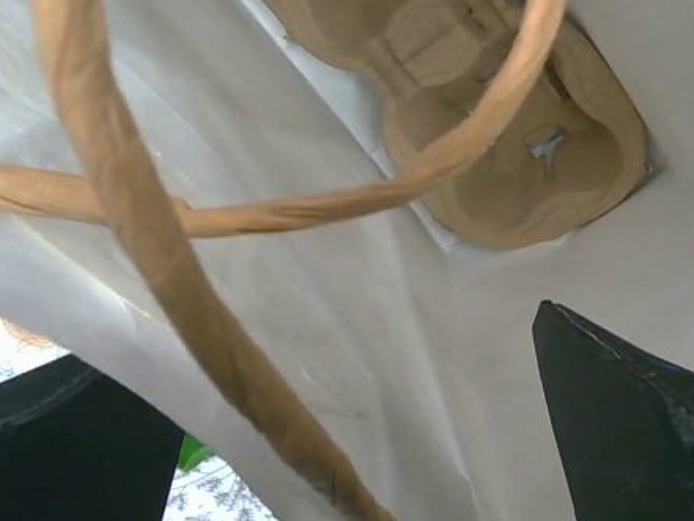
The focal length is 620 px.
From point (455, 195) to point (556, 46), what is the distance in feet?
0.28

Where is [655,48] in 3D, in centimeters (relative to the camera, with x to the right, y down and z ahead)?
(9.3, -6.4, 17.8)

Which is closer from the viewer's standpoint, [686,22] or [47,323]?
[47,323]

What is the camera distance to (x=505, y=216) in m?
0.29

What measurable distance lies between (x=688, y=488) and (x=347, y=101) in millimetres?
270

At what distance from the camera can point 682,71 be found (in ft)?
0.56

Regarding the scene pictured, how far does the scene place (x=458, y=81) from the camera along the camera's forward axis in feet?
0.88

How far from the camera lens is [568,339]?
0.12 metres

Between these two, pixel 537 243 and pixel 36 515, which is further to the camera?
pixel 537 243

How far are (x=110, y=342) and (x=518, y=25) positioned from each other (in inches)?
7.92

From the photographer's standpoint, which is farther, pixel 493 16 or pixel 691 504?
pixel 493 16

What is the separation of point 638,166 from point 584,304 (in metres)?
0.07

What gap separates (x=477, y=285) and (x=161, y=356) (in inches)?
8.67

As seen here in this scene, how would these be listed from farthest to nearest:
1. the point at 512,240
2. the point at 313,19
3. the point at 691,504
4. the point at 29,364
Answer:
1. the point at 29,364
2. the point at 512,240
3. the point at 313,19
4. the point at 691,504

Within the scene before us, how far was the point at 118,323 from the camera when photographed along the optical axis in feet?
0.30

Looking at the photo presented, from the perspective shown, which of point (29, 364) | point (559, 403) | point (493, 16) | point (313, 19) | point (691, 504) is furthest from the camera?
point (29, 364)

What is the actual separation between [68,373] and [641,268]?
0.653 ft

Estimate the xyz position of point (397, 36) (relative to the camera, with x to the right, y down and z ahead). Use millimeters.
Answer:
(21, -93, 254)

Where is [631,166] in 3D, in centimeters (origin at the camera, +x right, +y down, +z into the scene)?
(11.9, -3.9, 25.0)

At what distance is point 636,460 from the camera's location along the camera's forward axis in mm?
93

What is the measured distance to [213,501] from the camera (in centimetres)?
44.4

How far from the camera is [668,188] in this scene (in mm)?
242

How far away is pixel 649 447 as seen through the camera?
88 millimetres
